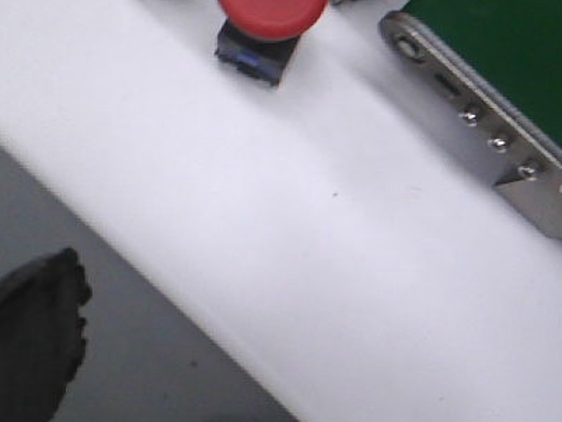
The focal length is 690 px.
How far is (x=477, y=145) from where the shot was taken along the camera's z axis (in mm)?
300

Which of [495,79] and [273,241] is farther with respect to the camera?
[273,241]

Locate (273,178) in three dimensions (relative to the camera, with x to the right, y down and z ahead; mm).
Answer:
(-3, -14, 293)

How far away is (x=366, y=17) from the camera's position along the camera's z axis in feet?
0.981

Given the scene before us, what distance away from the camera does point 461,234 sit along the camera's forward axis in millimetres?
297

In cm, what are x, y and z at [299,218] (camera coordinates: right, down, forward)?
(0.8, 0.3, 29.3)

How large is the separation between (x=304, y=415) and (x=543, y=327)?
0.108 meters

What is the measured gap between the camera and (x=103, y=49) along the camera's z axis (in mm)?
291

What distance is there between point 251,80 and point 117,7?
6.4cm

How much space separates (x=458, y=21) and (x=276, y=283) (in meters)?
0.130

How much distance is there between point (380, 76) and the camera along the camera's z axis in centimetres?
29.8

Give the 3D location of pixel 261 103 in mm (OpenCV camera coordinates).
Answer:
(-9, -46, 294)

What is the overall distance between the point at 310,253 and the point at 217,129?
0.065m

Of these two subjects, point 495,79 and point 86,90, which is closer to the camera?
point 495,79

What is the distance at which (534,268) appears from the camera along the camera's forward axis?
299mm

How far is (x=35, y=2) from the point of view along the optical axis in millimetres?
290

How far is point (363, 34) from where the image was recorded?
11.77 inches

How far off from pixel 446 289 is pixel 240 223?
0.303 ft

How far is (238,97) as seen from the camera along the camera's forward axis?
0.964ft

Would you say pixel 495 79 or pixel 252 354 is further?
pixel 252 354

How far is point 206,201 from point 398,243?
84 mm
